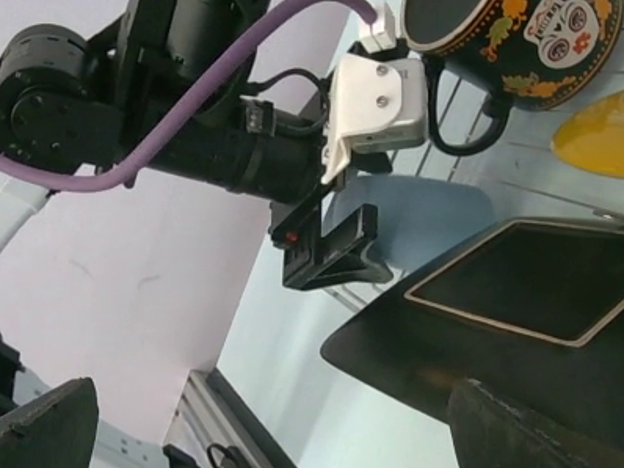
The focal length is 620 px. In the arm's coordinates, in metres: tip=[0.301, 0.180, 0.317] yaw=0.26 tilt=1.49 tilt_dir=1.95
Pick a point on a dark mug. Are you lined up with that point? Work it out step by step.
Dark mug: pixel (510, 10)
Where the gripper would land if lowered straight down: right of the picture
Gap right in the picture ≈ 0.004 m
Gap up in the picture ≈ 0.295 m
Picture right, in the arm's axes = (cos(yaw), sin(yaw)) = (cos(0.26), sin(0.26)) = (0.966, 0.257)
Picture up, in the arm's axes = (-sin(yaw), cos(yaw)) = (-0.257, 0.966)
Move = gap right · picture right + gap up · picture up = 0.004 · (0.966, 0.257) + 0.295 · (-0.257, 0.966) = (-0.072, 0.286) m
New position = tip + move = (0.301, 0.180) + (-0.072, 0.286) = (0.229, 0.466) m
Length of the move = √((-0.072)² + 0.286²) = 0.295 m
Lined up (within 0.02 m)? 0.295 ≥ 0.02, so no
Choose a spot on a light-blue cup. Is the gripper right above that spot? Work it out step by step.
Light-blue cup: pixel (425, 214)
Where the gripper would land if lowered straight down: right of the picture
Gap right in the picture ≈ -0.106 m
Gap up in the picture ≈ 0.219 m
Picture right, in the arm's axes = (cos(yaw), sin(yaw)) = (cos(0.26), sin(0.26)) = (0.966, 0.257)
Picture up, in the arm's axes = (-sin(yaw), cos(yaw)) = (-0.257, 0.966)
Move = gap right · picture right + gap up · picture up = -0.106 · (0.966, 0.257) + 0.219 · (-0.257, 0.966) = (-0.159, 0.184) m
New position = tip + move = (0.301, 0.180) + (-0.159, 0.184) = (0.142, 0.364) m
Length of the move = √((-0.159)² + 0.184²) = 0.243 m
Lined up (within 0.02 m)? 0.243 ≥ 0.02, so no
